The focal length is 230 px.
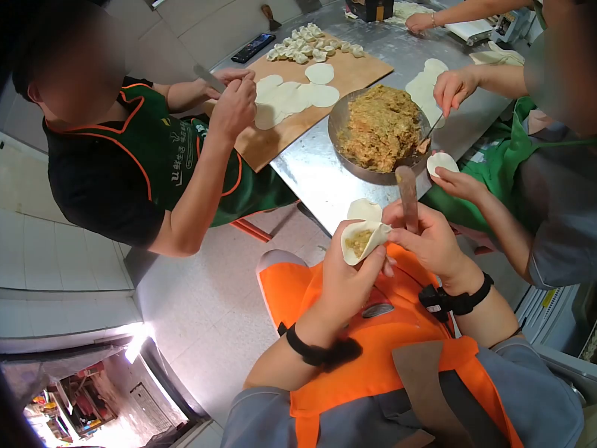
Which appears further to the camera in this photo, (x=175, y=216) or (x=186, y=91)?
(x=186, y=91)

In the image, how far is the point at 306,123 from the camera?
0.514m

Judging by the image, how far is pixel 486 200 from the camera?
1.054 feet

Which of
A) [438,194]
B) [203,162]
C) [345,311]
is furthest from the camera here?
[438,194]

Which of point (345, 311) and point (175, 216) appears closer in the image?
point (345, 311)

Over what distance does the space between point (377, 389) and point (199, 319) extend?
120.8cm

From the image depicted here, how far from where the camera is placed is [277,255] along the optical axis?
702mm

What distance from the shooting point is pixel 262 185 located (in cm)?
64.6

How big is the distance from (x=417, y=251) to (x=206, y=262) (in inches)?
45.74

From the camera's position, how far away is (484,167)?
44.4 centimetres

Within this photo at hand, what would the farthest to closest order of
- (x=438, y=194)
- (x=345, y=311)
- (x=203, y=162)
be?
1. (x=438, y=194)
2. (x=203, y=162)
3. (x=345, y=311)

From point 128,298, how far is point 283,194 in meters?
1.377

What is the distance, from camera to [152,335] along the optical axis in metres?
1.162

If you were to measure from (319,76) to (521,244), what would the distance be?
617 mm

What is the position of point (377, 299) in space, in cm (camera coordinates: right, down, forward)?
(15.7, 15.2, 42.6)

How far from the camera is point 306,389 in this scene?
0.764 feet

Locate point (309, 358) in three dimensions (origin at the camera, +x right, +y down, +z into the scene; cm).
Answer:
(1.1, 18.7, 28.1)

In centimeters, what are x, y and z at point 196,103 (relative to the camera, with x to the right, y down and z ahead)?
(-27.2, -31.1, 49.3)

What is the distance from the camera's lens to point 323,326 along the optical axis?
0.276 meters

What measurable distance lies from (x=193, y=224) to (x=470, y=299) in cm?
48.4

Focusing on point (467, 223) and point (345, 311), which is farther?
point (467, 223)

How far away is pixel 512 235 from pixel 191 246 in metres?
0.628

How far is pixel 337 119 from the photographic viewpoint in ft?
1.517
